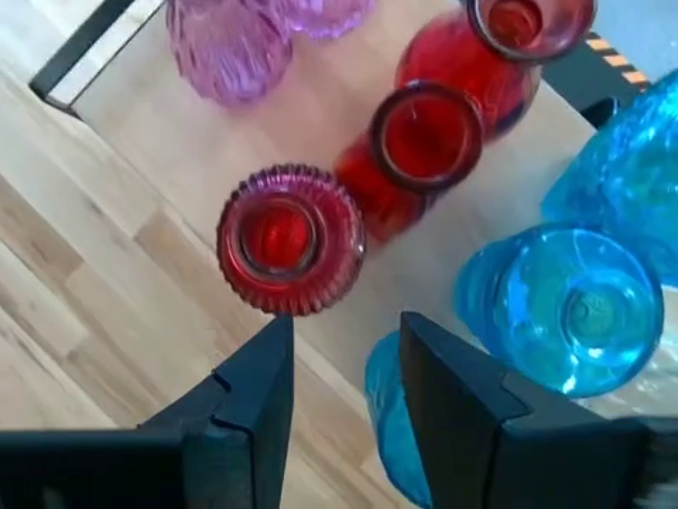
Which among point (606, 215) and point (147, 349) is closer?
point (606, 215)

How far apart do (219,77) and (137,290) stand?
258mm

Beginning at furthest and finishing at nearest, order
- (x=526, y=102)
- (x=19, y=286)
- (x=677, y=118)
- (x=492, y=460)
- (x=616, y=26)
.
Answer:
1. (x=616, y=26)
2. (x=19, y=286)
3. (x=526, y=102)
4. (x=677, y=118)
5. (x=492, y=460)

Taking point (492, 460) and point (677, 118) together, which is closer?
point (492, 460)

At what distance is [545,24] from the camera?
0.537 ft

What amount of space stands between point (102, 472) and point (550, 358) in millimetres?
176

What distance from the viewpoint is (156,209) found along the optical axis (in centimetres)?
40.3

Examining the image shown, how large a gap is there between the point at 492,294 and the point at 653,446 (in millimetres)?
159

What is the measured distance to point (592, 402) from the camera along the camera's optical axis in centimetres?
25.2

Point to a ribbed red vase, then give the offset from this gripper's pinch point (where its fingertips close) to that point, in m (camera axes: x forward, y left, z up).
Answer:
(287, 242), offset (0.029, 0.018, 0.022)

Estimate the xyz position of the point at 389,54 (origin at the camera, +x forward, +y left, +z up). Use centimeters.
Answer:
(26.0, -2.8, 11.3)

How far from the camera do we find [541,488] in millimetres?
54

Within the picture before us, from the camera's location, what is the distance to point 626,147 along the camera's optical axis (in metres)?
0.179

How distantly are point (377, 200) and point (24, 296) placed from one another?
1.252 feet

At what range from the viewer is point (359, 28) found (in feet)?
0.851

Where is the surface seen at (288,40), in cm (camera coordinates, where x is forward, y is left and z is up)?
(21.5, 2.4, 10.2)

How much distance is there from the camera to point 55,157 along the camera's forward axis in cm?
40.1

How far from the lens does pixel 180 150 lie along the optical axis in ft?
0.847
